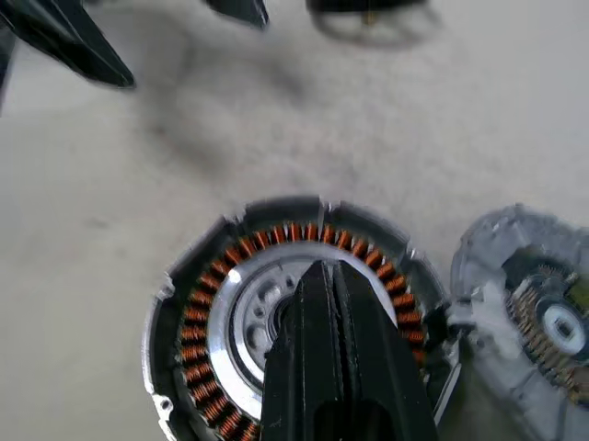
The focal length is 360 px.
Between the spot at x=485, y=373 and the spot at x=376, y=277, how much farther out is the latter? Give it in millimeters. 22
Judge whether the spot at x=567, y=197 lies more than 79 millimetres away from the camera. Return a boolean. true
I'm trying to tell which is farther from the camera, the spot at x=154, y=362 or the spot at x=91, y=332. spot at x=91, y=332
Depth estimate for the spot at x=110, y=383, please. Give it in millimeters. 115
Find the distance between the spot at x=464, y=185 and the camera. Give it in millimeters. 166
